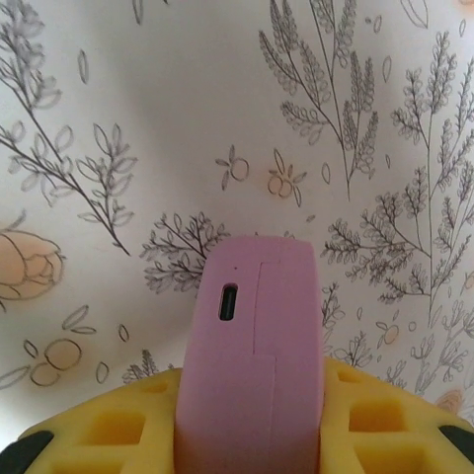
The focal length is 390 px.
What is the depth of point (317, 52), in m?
0.103
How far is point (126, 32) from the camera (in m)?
0.079
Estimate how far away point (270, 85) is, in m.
0.099
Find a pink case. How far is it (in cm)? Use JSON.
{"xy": [249, 407], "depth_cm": 6.4}
